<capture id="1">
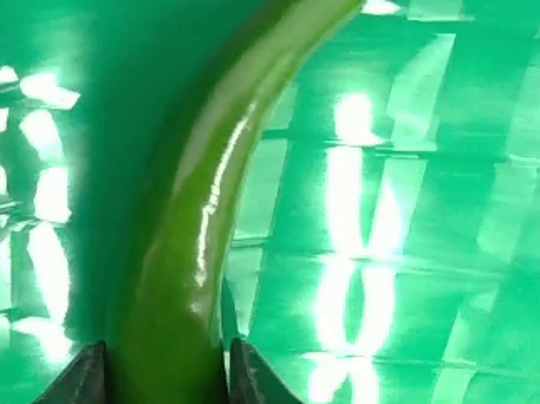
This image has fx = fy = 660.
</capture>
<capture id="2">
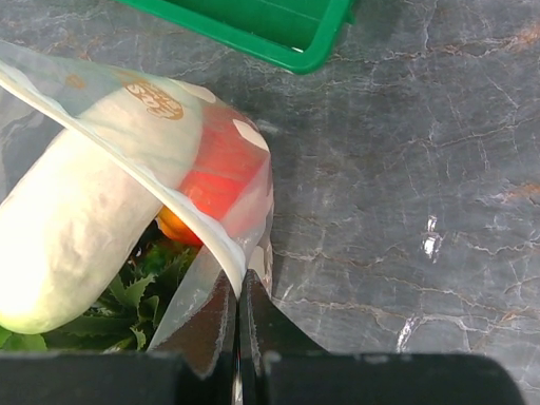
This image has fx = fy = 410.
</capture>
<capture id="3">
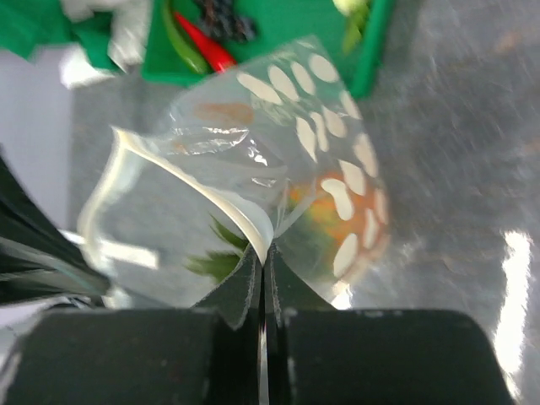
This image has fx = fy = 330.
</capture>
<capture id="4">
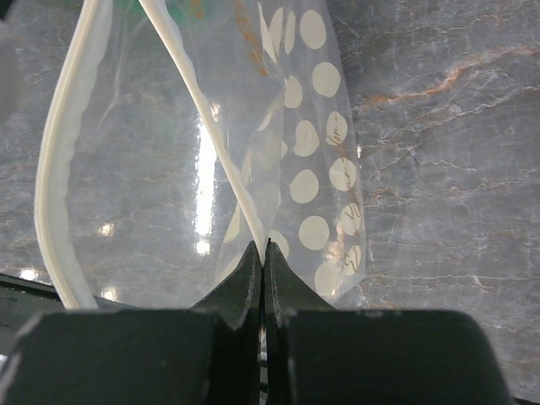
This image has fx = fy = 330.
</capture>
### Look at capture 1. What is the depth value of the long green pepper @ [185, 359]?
Roughly 120 mm

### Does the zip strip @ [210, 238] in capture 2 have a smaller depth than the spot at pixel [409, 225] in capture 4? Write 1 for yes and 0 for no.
1

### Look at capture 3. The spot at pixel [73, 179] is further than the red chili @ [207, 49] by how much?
Roughly 281 mm

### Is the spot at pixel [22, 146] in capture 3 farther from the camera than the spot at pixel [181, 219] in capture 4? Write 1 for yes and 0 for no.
1

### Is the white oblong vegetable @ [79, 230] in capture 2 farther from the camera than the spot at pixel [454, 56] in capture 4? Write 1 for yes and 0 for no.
0

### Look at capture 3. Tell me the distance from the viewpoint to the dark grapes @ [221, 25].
Roughly 469 mm

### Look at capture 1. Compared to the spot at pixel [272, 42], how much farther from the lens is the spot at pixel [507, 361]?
Roughly 49 mm

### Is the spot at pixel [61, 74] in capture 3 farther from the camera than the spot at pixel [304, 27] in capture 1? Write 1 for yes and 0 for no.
1

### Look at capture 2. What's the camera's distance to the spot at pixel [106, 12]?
Roughly 376 mm

